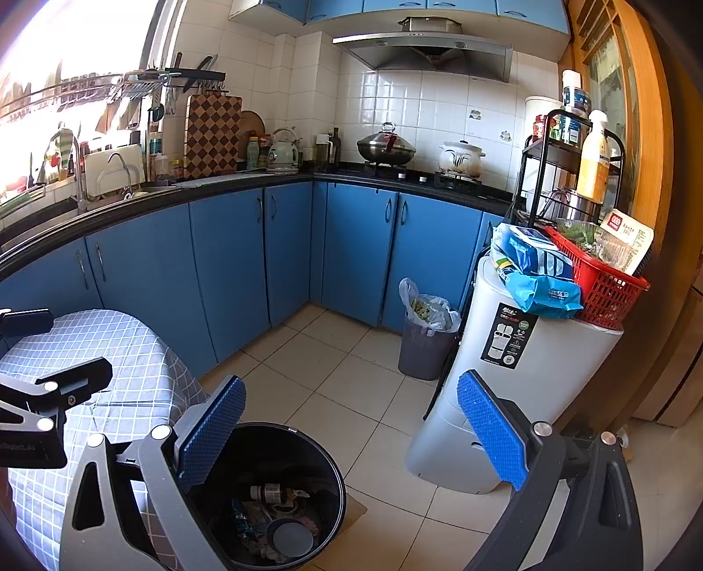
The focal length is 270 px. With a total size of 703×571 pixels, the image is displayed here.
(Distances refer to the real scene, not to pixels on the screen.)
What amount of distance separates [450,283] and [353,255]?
1.631 feet

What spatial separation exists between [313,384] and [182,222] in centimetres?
82.5

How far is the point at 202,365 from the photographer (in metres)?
0.99

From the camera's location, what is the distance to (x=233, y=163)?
1.20 metres

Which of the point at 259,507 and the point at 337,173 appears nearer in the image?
the point at 259,507

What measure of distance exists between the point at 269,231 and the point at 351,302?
0.60 metres

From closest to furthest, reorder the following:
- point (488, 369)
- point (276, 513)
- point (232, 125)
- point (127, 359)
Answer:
point (127, 359) → point (276, 513) → point (488, 369) → point (232, 125)

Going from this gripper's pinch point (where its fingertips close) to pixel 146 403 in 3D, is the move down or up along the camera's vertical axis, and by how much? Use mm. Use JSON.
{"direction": "down", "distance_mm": 103}

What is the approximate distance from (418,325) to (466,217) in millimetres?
501

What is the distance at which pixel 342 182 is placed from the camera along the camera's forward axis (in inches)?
48.25

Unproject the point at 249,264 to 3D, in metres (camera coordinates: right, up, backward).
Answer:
(-0.433, 0.146, -1.093)

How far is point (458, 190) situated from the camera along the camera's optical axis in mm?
1197

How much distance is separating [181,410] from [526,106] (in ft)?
6.07

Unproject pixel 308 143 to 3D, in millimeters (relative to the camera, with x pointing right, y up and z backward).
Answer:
(-271, 979, -1489)

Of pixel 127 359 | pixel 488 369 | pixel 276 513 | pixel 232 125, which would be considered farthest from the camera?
pixel 232 125

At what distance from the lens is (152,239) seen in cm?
65.1

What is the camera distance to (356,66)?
135.4 cm

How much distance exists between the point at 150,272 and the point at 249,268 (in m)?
0.47

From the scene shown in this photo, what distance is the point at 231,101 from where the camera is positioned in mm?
991

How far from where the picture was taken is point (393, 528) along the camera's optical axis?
591 mm

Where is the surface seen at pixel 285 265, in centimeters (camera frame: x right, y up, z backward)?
(-32.8, 16.8, -131.6)

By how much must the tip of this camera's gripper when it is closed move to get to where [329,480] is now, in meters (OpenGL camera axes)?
(-0.033, -0.228, -0.200)

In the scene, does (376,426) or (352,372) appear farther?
(352,372)

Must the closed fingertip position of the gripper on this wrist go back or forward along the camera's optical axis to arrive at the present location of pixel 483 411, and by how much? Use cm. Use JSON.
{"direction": "back", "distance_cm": 4.4}

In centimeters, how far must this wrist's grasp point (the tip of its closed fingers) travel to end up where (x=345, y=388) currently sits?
104.6

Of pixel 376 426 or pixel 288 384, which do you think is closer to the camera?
pixel 376 426

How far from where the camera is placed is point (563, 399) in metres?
0.43
